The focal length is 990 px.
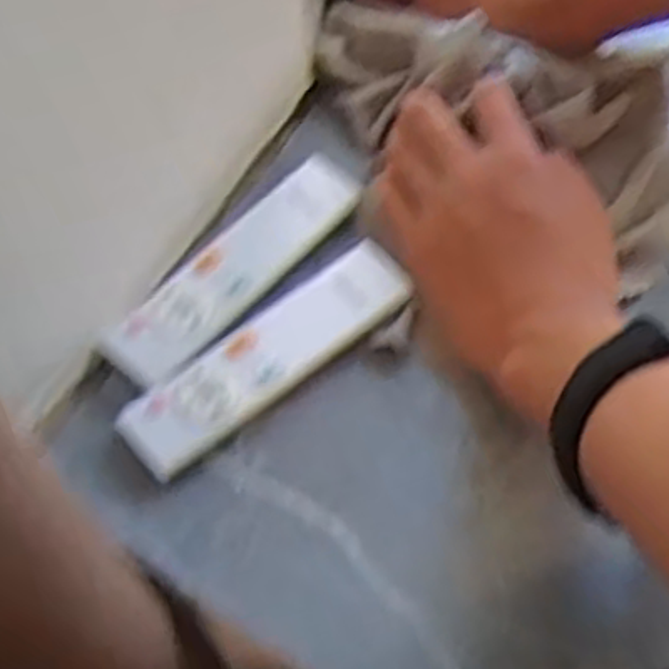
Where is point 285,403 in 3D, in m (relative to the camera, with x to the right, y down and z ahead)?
(-0.021, 0.030, 0.427)

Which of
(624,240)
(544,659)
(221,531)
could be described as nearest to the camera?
(544,659)

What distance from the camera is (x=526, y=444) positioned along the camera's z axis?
422 millimetres

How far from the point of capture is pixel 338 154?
49.1 cm

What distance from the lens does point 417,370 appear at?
0.44m

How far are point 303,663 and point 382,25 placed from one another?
0.31m

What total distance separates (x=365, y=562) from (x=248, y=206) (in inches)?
6.99

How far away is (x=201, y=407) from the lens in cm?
41.3

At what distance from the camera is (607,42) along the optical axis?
49.9 cm

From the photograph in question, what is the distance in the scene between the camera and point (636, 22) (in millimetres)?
494

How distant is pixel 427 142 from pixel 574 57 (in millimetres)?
107

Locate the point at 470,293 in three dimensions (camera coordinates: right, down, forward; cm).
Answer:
(5.9, -1.8, 42.9)

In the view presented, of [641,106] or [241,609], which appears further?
[641,106]

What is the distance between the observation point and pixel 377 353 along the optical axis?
437 millimetres

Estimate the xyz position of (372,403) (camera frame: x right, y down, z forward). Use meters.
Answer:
(0.016, 0.030, 0.431)

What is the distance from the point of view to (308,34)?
492 millimetres

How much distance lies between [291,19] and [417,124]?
8.3 centimetres

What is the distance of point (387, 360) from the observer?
43.8 centimetres

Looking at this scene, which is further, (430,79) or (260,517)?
(430,79)

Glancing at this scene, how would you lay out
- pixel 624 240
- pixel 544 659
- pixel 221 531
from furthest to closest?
pixel 624 240 → pixel 221 531 → pixel 544 659

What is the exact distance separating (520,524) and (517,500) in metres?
0.01

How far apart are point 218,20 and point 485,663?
301 millimetres
